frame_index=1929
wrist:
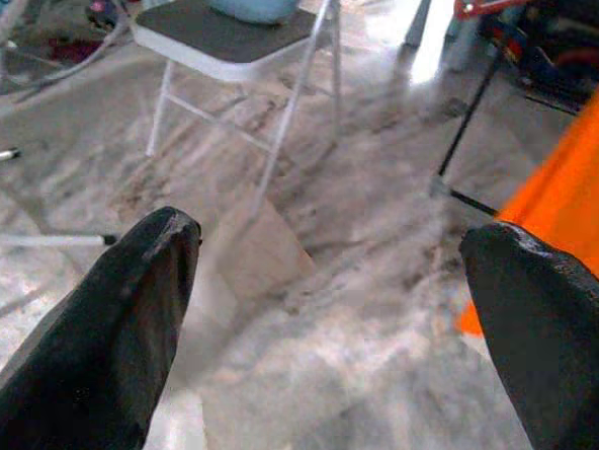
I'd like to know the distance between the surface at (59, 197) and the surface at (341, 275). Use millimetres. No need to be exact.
Roughly 790 millimeters
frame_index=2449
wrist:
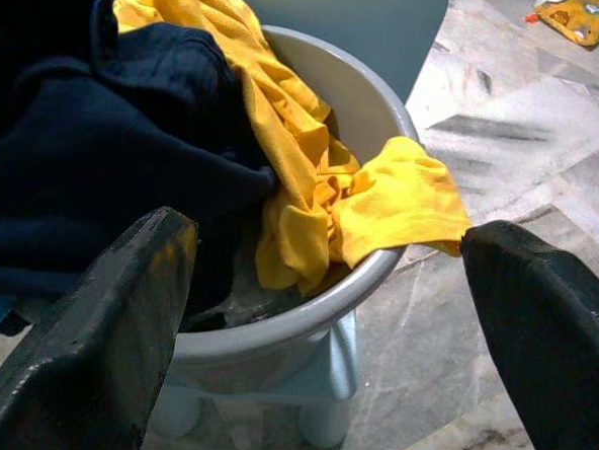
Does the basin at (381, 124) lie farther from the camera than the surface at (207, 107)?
Yes
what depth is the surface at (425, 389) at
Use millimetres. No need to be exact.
Roughly 769 millimeters
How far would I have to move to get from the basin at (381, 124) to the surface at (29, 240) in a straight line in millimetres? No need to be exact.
Roughly 272 millimeters
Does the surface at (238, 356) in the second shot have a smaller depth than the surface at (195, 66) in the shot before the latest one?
Yes
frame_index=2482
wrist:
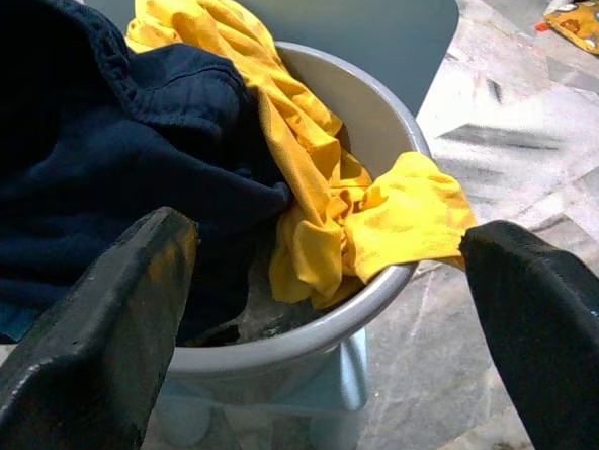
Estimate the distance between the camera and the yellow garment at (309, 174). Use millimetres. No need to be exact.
Roughly 300 millimeters
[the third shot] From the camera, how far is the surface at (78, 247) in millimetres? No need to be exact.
Roughly 213 millimeters
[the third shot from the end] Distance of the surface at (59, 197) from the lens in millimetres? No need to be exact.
Roughly 1112 millimeters
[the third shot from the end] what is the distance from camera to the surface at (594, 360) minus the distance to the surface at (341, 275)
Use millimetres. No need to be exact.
Roughly -926 millimeters
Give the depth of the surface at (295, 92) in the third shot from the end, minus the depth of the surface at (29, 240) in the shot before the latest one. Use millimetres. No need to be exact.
764 millimeters
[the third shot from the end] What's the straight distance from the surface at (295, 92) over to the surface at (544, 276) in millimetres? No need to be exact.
Roughly 950 millimeters
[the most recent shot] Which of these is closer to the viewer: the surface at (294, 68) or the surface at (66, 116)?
The surface at (66, 116)
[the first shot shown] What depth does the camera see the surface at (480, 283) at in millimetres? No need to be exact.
Roughly 95 millimeters
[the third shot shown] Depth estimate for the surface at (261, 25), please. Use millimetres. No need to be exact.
Roughly 385 millimeters
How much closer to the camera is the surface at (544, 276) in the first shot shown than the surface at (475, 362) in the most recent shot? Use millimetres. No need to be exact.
734 millimeters
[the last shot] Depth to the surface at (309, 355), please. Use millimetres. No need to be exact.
Roughly 236 millimeters
